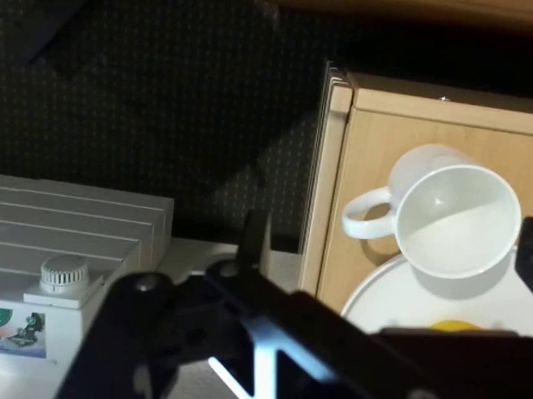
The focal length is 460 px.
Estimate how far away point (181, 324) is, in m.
0.108
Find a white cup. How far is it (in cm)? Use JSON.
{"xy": [452, 219], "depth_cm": 41.5}
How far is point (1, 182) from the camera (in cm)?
101.1
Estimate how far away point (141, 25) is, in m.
1.103
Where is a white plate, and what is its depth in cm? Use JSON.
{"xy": [402, 297], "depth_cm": 46.8}
